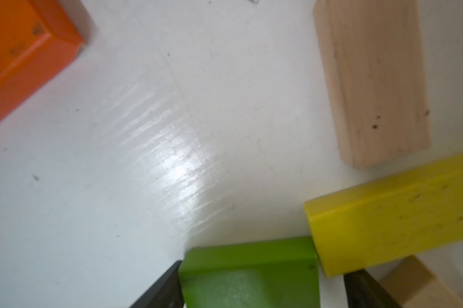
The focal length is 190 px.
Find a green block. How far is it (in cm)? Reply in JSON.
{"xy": [251, 281], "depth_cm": 8.3}
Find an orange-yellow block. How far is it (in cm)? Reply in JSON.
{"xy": [31, 41], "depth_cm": 6.3}
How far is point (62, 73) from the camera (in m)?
0.077
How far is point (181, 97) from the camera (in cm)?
7.9
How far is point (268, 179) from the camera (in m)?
0.089
